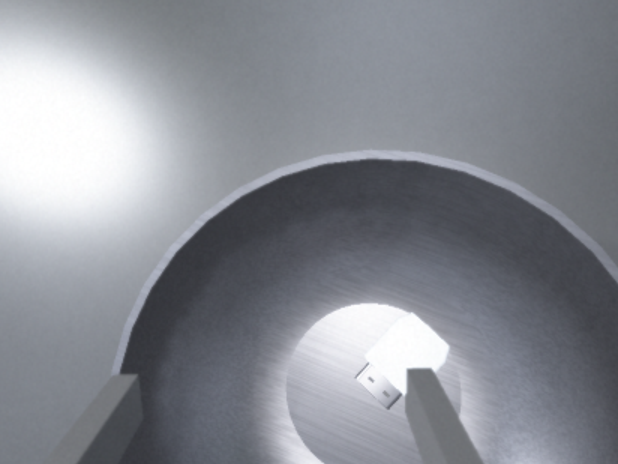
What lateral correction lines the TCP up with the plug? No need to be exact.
Right 2 in.

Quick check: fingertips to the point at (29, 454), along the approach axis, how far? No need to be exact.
4 in.

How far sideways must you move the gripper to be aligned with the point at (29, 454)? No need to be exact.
Left 5 in.

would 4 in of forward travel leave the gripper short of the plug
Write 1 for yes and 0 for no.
0

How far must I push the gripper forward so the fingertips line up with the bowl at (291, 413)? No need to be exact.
3 in.

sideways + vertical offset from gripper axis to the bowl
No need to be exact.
Right 0 in and down 2 in.

